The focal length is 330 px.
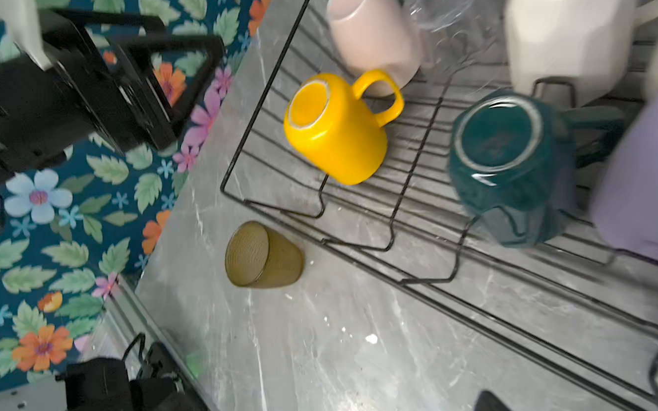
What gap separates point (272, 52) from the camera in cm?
62.4

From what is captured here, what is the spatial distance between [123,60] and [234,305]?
14.04 inches

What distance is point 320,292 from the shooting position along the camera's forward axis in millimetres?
407

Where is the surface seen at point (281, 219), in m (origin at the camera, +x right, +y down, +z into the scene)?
(-0.067, 0.019, 0.478)

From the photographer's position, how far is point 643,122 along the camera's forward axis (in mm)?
175

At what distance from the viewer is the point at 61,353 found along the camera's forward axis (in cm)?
65.7

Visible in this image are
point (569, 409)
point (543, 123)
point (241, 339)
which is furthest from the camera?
point (241, 339)

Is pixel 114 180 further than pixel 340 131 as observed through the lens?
Yes

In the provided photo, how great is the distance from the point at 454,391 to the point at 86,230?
669 mm

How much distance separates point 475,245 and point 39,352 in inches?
31.73

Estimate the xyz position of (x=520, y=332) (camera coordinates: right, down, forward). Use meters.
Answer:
(0.161, 0.100, 0.281)

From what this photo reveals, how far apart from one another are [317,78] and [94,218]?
0.54 metres

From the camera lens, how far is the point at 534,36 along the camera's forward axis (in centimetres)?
24.4

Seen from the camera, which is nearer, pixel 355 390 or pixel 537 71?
pixel 537 71

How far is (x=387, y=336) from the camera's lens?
34.5 cm

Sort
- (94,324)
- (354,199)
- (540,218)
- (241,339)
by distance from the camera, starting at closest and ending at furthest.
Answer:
(540,218) → (354,199) → (241,339) → (94,324)

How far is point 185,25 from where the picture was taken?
639mm

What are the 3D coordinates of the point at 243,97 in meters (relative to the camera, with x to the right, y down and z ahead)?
(-0.160, -0.188, 0.631)

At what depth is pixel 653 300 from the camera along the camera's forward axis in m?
0.25

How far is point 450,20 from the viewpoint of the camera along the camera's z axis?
287 millimetres

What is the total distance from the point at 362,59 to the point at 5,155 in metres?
0.30

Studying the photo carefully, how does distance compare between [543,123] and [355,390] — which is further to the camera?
[355,390]

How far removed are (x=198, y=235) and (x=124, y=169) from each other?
0.685ft
